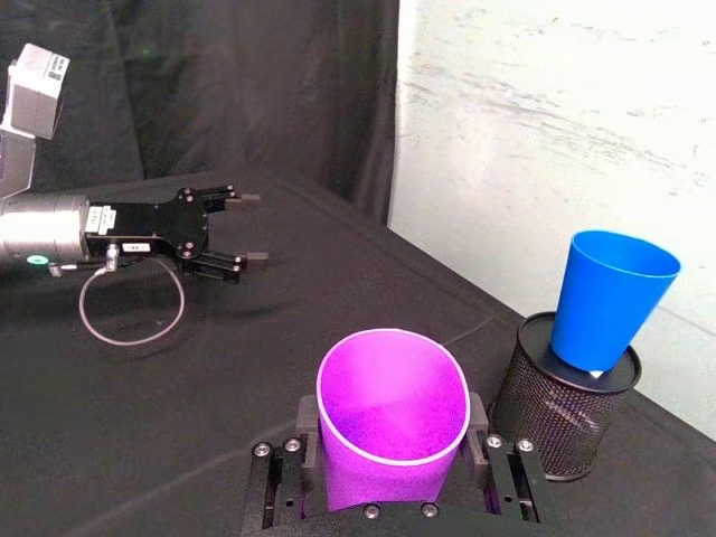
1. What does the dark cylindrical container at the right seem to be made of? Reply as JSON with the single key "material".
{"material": "metal mesh"}
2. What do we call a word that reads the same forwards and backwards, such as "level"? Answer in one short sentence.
It is called a palindrome.
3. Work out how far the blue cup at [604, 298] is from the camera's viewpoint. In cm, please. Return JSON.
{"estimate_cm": 26.3}
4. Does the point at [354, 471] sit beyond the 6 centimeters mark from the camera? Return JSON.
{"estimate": true}
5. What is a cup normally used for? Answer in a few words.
Holding drinks
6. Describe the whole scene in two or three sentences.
A gripper in the foreground holds a purple cup above a surface covered in dark cloth. To the right, a blue cup sits on top of a black mesh cylinder near a scuffed white wall. On the left, another robot arm with an open black gripper reaches in, with a dark curtain behind it.
